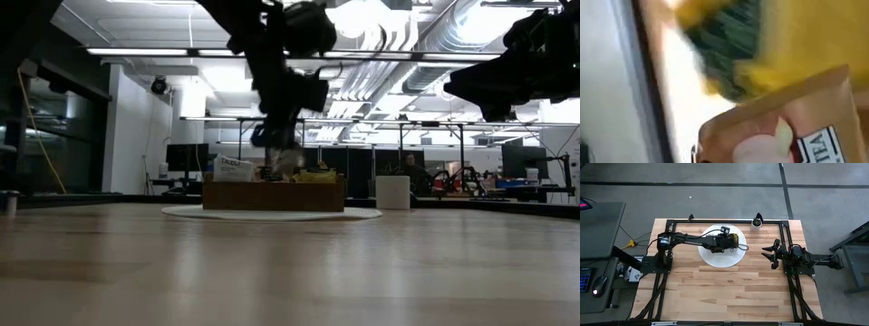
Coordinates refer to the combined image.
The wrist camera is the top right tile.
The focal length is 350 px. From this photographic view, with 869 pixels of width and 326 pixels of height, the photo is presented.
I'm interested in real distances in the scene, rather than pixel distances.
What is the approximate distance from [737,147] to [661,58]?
20.5cm

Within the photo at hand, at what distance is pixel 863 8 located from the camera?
0.449ft

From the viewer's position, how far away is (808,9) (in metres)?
0.137

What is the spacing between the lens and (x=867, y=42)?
13.9 centimetres

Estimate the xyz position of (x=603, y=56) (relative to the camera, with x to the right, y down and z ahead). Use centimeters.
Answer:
(-74.8, -16.0, 211.9)

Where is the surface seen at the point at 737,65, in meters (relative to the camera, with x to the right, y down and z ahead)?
(0.005, -0.006, 0.140)

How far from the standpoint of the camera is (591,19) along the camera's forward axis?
7.112 feet

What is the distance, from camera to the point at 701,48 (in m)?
0.142

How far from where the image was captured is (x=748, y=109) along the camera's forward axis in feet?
0.337

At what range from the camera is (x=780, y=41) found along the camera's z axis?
138 mm

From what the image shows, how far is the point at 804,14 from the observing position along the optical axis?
0.451 ft

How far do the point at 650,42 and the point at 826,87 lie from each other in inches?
8.55

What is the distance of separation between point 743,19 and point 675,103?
164mm

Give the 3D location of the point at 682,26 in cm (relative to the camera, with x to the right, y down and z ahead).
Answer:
(-1.7, -2.1, 14.1)

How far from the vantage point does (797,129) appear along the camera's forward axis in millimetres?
105

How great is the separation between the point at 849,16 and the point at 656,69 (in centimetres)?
19.3
